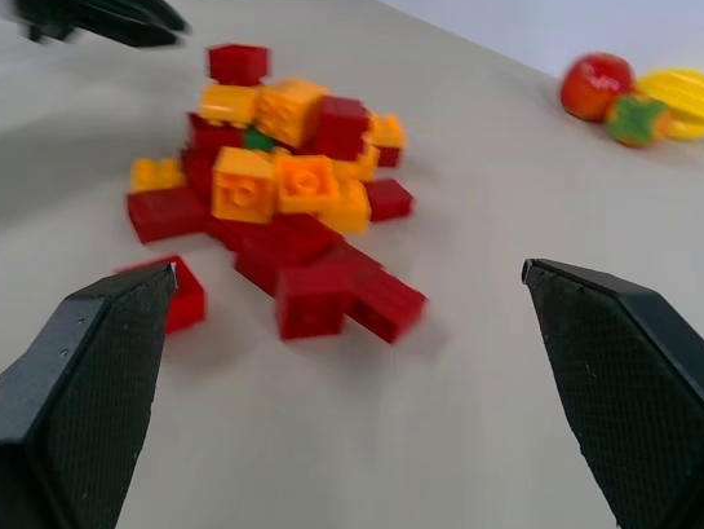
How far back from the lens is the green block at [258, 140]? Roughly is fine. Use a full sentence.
From the lens, the green block at [258, 140] is about 31 centimeters away.
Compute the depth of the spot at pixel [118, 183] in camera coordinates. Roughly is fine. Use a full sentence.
The spot at pixel [118, 183] appears at a camera distance of 31 centimeters.
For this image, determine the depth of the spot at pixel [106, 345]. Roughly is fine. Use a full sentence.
The distance between the camera and the spot at pixel [106, 345] comes out to 7 centimeters.
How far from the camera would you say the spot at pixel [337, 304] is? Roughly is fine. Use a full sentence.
The camera is separated from the spot at pixel [337, 304] by 23 centimeters.
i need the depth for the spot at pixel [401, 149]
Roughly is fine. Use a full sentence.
From the viewpoint of this photo, the spot at pixel [401, 149] is 37 centimeters away.
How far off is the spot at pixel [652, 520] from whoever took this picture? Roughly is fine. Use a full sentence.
The spot at pixel [652, 520] has a depth from the camera of 7 centimeters.
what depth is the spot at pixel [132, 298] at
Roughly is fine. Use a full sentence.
The spot at pixel [132, 298] appears at a camera distance of 8 centimeters.
